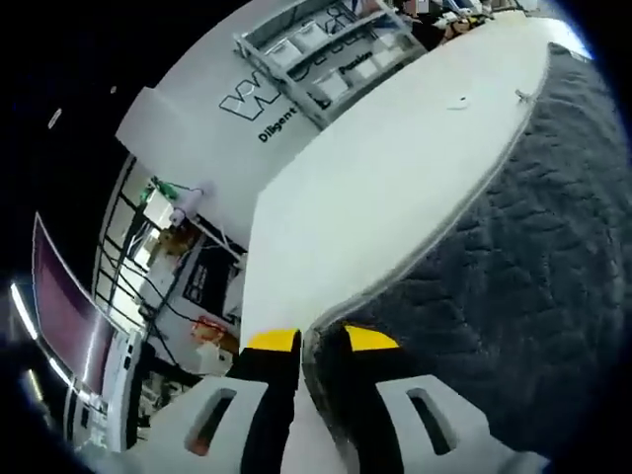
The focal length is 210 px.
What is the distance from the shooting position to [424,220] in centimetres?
16.2

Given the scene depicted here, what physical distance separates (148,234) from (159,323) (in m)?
2.082

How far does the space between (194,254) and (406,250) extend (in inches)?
85.37

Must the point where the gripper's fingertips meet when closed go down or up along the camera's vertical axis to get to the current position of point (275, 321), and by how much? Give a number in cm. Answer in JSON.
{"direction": "down", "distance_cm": 4.4}

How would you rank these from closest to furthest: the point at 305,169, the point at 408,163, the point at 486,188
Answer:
the point at 486,188, the point at 408,163, the point at 305,169

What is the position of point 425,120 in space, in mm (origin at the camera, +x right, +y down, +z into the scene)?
(161, -177, 254)

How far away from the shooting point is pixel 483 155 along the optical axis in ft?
0.471

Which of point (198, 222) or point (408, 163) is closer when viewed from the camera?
point (408, 163)

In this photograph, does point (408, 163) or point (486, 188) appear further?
point (408, 163)

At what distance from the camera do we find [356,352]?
3.00 inches

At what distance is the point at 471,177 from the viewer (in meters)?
0.144

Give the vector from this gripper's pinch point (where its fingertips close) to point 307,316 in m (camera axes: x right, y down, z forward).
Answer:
(-0.008, 0.025, 0.065)

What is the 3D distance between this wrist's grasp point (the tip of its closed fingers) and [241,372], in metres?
0.065

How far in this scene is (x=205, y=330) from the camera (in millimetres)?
1492

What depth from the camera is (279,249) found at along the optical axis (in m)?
0.326

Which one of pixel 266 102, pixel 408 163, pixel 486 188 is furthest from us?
pixel 266 102

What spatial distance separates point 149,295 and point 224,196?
54.35 inches

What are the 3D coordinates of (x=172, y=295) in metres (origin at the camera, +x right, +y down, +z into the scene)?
(-1.198, 0.477, 1.356)

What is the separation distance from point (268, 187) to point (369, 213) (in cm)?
59.5

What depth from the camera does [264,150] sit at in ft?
7.175

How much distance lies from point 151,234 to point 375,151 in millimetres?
3742

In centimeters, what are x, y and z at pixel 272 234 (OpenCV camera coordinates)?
(-9.0, -0.5, 39.3)

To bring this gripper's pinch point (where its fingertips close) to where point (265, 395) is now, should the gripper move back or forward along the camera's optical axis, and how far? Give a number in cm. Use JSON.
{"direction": "back", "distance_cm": 6.9}

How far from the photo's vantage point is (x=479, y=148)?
0.496 feet

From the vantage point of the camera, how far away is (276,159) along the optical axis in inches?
89.31

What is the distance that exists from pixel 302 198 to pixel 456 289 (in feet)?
1.075

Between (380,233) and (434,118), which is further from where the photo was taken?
(434,118)
